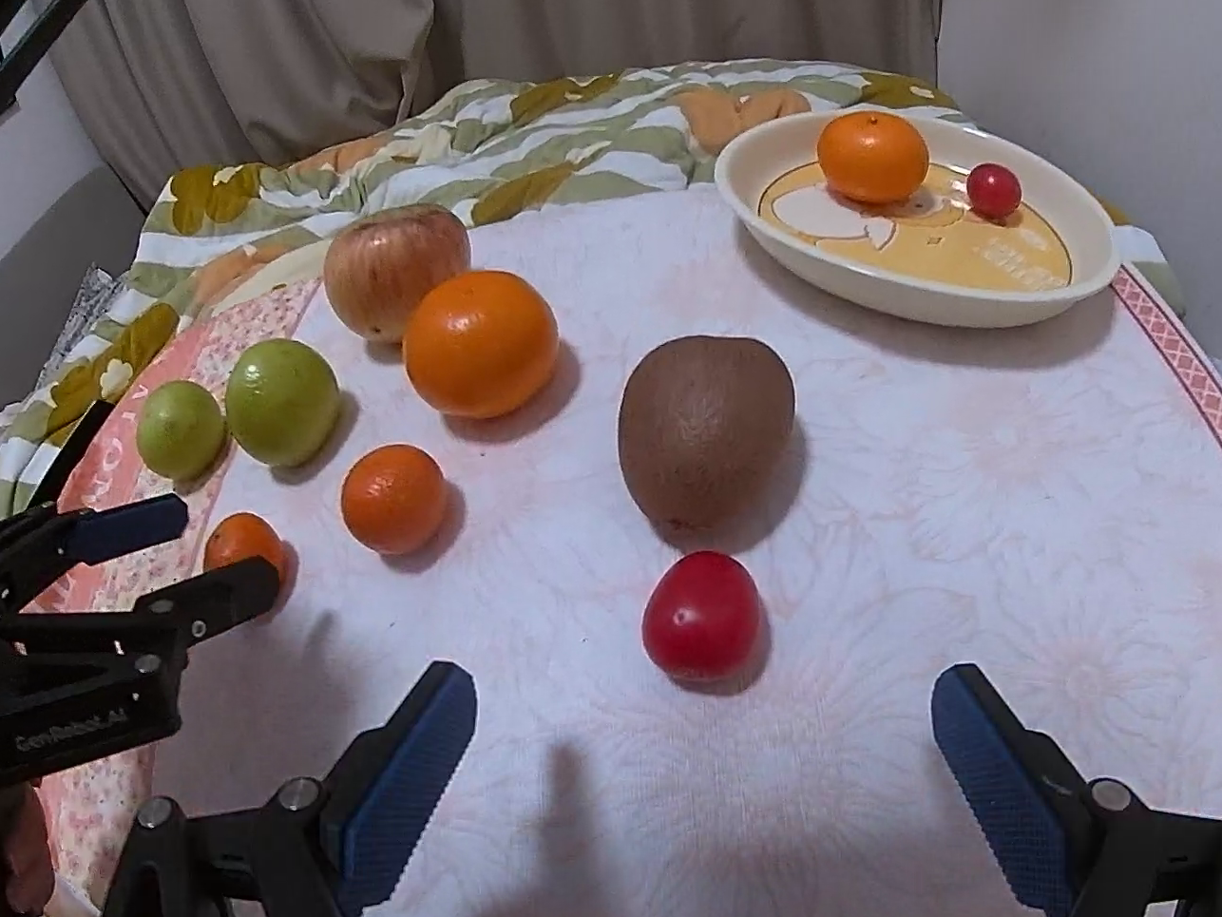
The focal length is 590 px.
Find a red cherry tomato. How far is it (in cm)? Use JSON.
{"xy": [700, 617], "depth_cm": 14.1}
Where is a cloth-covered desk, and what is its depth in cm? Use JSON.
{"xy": [1031, 528], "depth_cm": 16.8}
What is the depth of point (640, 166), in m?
0.623
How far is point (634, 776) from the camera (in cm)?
14.1
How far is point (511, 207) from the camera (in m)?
0.645
